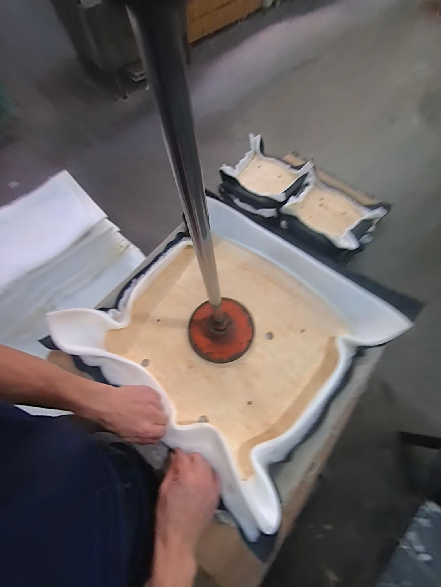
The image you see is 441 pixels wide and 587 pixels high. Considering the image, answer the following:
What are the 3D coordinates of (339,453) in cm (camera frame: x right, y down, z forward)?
(72.7, 97.4, 146.4)

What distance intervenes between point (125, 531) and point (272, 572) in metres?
1.571

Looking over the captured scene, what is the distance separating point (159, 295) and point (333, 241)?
1164mm

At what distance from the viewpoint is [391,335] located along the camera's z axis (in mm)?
451

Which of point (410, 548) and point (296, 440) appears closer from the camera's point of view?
point (296, 440)

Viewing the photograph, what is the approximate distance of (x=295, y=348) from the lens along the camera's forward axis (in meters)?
0.515

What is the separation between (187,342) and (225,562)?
1.265ft

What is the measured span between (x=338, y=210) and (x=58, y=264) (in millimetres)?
1674

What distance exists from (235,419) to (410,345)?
174.3 centimetres

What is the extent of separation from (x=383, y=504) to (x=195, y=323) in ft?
4.849

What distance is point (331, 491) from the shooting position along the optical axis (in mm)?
1387

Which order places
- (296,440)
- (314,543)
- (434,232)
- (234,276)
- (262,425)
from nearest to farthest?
(296,440) < (262,425) < (234,276) < (314,543) < (434,232)

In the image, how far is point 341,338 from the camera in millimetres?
504

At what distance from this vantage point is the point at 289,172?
167.5cm

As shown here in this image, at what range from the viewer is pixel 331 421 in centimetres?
43.6

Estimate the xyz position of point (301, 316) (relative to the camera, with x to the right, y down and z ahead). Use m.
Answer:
(0.183, 0.053, 0.543)

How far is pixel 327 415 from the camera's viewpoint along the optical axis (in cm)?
43.6

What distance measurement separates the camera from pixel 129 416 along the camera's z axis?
15.55 inches

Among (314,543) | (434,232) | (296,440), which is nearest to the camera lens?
(296,440)

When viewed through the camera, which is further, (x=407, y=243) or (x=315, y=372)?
(x=407, y=243)

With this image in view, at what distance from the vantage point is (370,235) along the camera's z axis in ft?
5.265

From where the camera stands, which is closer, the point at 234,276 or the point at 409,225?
the point at 234,276

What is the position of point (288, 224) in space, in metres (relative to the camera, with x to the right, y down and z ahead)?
(0.428, -0.438, 1.513)
